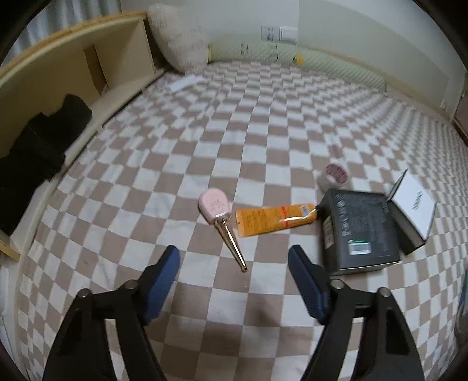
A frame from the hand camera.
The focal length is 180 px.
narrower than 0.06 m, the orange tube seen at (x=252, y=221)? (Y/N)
Y
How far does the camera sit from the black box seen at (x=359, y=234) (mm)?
Estimated at 162 mm.
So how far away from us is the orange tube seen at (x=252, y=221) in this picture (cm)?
Roughly 22 cm from the viewpoint.
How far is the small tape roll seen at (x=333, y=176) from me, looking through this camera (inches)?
Looks like 9 in.
